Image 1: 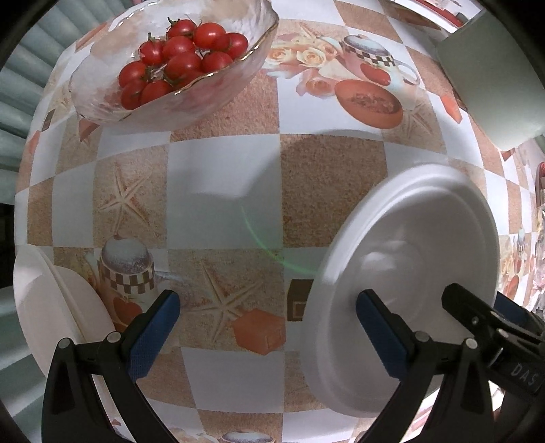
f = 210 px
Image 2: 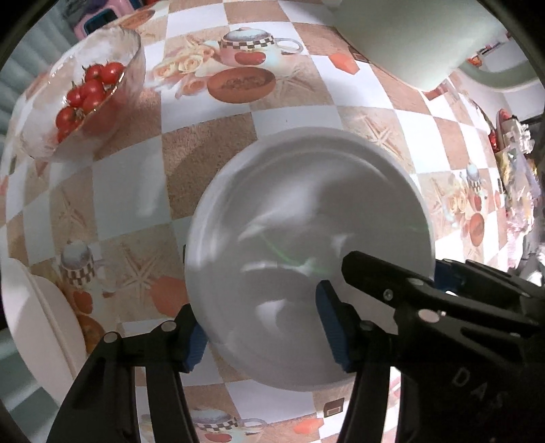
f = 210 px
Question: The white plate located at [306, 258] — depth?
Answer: Approximately 5.0 in

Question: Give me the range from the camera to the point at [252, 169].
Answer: Approximately 3.5 in

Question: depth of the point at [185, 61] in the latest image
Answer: Approximately 4.8 in

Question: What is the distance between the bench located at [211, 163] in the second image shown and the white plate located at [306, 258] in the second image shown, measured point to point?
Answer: Approximately 3.3 in

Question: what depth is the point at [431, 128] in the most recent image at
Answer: Approximately 5.7 in

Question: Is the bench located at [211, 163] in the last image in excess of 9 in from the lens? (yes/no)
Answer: No

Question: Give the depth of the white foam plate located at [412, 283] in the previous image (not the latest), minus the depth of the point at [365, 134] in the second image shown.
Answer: -1.1 in

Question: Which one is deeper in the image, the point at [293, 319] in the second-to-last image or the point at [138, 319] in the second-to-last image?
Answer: The point at [293, 319] in the second-to-last image

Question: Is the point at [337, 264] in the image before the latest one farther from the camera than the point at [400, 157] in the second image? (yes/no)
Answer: No

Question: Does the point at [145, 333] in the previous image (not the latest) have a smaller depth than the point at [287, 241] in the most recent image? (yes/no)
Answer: Yes

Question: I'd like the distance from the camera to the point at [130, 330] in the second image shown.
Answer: Approximately 4.6 in

